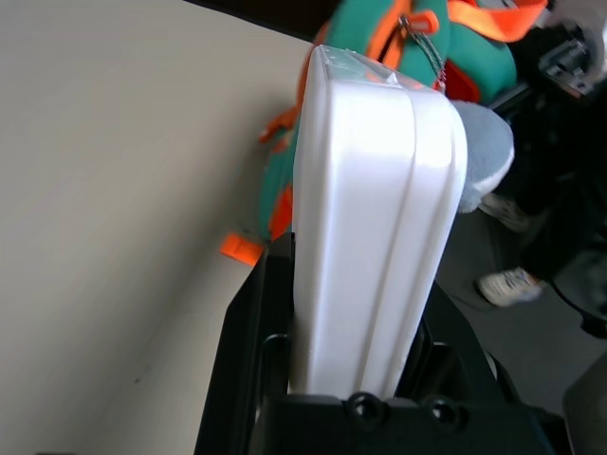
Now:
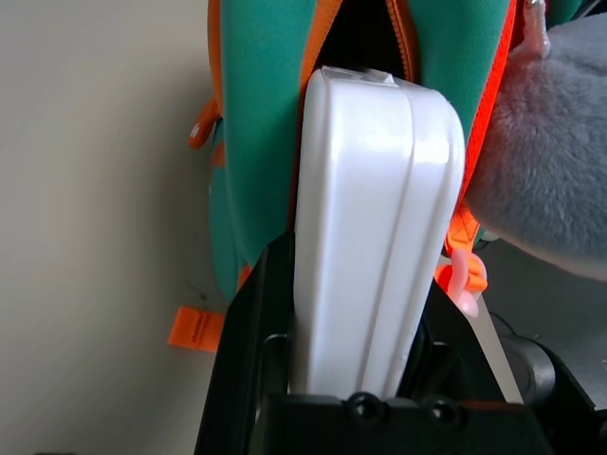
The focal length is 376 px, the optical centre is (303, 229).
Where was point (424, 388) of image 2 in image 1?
on the gripper
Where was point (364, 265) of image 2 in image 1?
moved
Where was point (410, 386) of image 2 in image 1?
on the gripper
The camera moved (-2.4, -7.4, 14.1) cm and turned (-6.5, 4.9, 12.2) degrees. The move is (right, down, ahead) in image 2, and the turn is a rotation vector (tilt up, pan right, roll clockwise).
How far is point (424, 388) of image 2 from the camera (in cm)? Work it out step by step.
Same point in image 1: it moves with the camera, so can't triangulate
Estimated depth ≈ 9.1 cm
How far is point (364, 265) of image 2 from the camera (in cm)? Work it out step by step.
Same point in image 1: it moved, so can't triangulate
Estimated depth ≈ 7.8 cm
